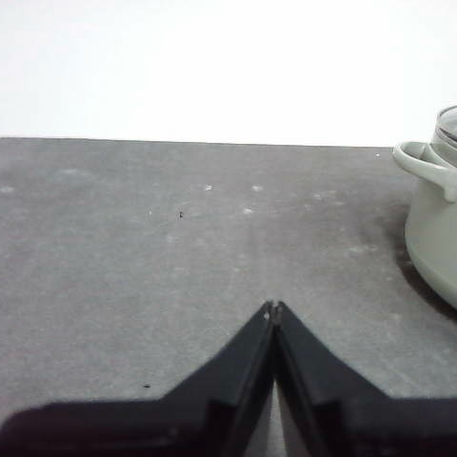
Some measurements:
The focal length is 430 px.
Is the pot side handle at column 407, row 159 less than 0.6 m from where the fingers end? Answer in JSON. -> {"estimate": true}
